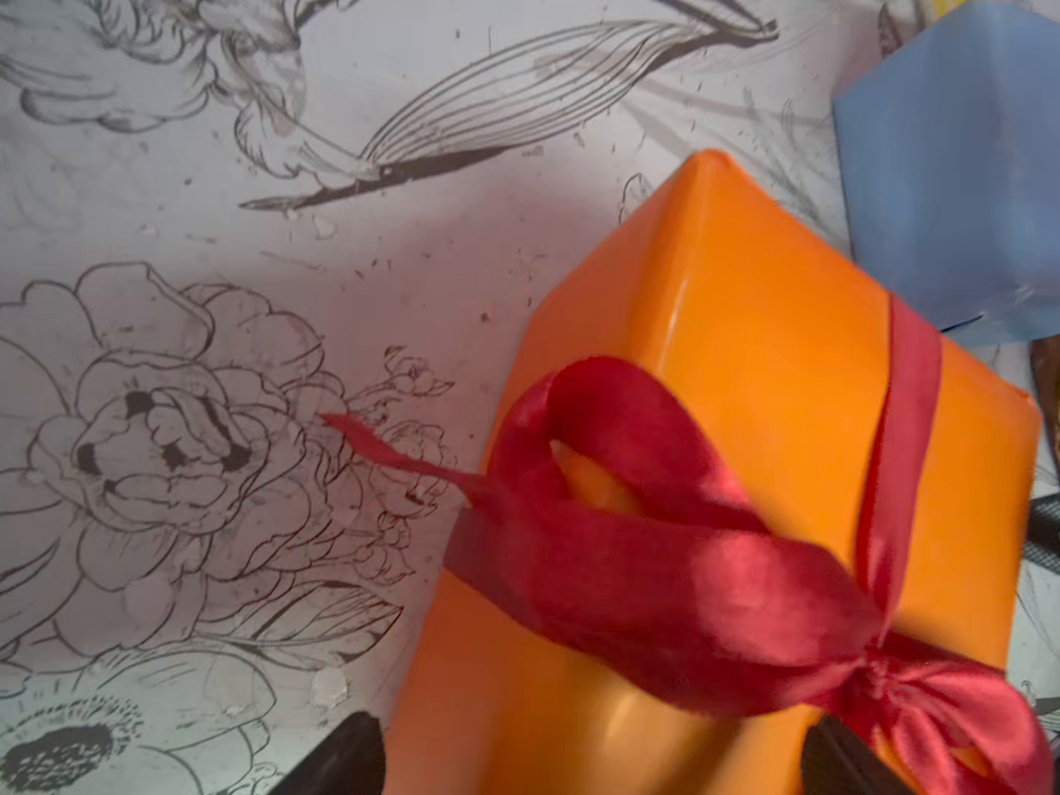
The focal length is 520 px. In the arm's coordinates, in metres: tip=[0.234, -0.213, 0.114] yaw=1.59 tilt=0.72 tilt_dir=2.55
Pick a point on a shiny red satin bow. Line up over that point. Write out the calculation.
Shiny red satin bow: pixel (726, 615)
Where the gripper would land: (599, 743)
Offset right in the image ≈ 0.015 m
Offset up in the image ≈ 0.023 m
Image right, in the arm's axes = (cos(yaw), sin(yaw)) = (cos(1.59), sin(1.59)) = (-0.019, 1.000)
Image up, in the arm's axes = (-sin(yaw), cos(yaw)) = (-1.000, -0.019)
Move = offset right * image right + offset up * image up = 0.015 * (-0.019, 1.000) + 0.023 * (-1.000, -0.019) = (-0.023, 0.015) m
Goal = tip + move = (0.234, -0.213) + (-0.023, 0.015) = (0.211, -0.198) m
Length of the move = sqrt((-0.023)^2 + 0.015^2) = 0.027 m
Lined up to begin with (within 0.02 m)? 0.027 >= 0.02, so no
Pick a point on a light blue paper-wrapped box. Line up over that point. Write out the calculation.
Light blue paper-wrapped box: pixel (987, 126)
Where the gripper would land: (599, 743)
Offset right in the image ≈ 0.207 m
Offset up in the image ≈ 0.198 m
Image right, in the arm's axes = (cos(yaw), sin(yaw)) = (cos(1.59), sin(1.59)) = (-0.019, 1.000)
Image up, in the arm's axes = (-sin(yaw), cos(yaw)) = (-1.000, -0.019)
Move = offset right * image right + offset up * image up = 0.207 * (-0.019, 1.000) + 0.198 * (-1.000, -0.019) = (-0.202, 0.203) m
Goal = tip + move = (0.234, -0.213) + (-0.202, 0.203) = (0.032, -0.010) m
Length of the move = sqrt((-0.202)^2 + 0.203^2) = 0.286 m
Lined up to begin with (within 0.02 m)? 0.286 >= 0.02, so no
